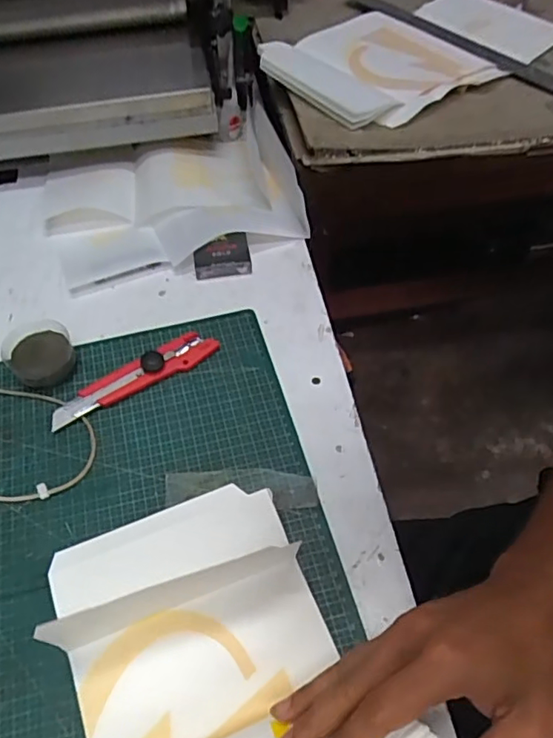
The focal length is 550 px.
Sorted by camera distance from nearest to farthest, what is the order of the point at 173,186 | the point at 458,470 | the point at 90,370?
the point at 90,370, the point at 173,186, the point at 458,470

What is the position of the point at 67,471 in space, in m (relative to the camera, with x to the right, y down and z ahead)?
(-0.182, 0.091, 0.457)

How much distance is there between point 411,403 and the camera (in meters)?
1.326

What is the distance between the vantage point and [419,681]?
0.810 ft

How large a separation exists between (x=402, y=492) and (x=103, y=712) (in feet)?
3.048

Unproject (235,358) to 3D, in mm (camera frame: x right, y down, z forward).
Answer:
(-42, -6, 536)

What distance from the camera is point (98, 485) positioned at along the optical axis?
448mm

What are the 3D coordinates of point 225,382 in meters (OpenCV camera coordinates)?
(-0.050, 0.016, 0.519)

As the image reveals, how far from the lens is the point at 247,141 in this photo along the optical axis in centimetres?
79.4

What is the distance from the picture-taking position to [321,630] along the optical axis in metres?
0.363

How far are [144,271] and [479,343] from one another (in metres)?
1.017

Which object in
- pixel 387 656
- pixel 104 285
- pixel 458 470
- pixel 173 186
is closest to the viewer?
pixel 387 656

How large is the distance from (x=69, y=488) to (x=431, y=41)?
70.5cm

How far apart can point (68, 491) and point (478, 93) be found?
614 millimetres

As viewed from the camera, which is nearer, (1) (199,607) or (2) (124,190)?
(1) (199,607)

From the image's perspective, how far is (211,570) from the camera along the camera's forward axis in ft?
1.256

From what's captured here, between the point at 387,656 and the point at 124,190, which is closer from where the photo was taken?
the point at 387,656

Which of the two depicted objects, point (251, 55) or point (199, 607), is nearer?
point (199, 607)

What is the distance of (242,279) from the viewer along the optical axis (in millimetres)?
610

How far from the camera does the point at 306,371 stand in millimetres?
529

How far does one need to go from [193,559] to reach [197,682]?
8.3 cm

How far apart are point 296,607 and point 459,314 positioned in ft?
3.878

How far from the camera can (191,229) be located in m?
0.663
